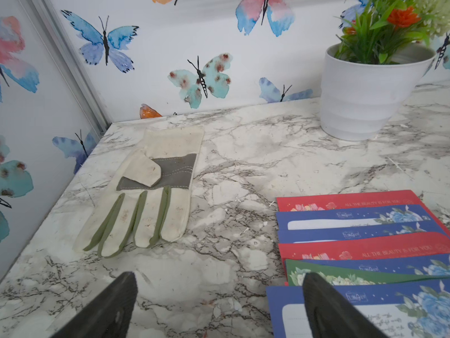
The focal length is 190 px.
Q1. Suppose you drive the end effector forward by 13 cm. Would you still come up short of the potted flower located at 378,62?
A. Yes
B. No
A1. A.

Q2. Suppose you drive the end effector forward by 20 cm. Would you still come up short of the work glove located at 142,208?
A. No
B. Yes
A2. A.

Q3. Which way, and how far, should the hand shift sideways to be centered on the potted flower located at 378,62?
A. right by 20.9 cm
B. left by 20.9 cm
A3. A.

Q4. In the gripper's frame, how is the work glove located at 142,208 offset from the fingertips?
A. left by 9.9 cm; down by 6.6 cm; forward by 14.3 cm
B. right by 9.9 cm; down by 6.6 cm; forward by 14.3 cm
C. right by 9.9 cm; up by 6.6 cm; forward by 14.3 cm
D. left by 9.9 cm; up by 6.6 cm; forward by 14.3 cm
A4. A.

